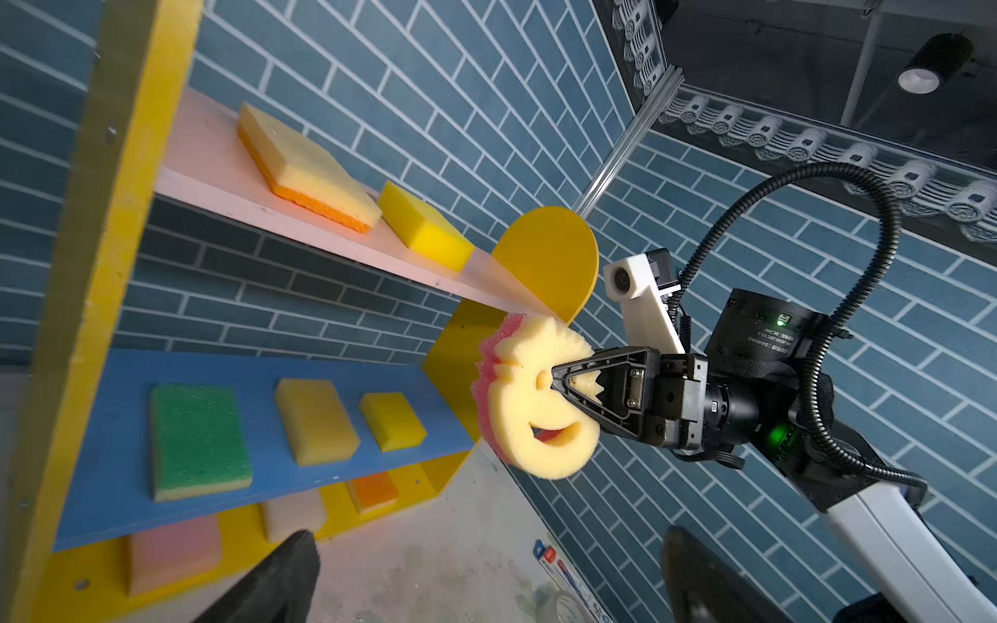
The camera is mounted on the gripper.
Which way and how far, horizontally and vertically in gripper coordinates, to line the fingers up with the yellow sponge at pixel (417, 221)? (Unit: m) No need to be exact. In the tool frame, pointing the fingers straight at the yellow sponge at pixel (417, 221) calls for a shift of 0.06 metres left and 0.04 metres up.
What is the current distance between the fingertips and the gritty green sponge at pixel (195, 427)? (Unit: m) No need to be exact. About 0.37 metres.
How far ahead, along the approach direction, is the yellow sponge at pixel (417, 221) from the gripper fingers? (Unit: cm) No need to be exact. 25 centimetres.
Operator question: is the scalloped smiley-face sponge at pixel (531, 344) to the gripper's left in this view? No
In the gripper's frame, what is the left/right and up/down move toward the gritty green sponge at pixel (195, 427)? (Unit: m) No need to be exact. It's 0.27 metres left and 0.13 metres down in the gripper's frame.
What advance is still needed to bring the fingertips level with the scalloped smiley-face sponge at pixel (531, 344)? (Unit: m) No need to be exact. About 0.13 metres.
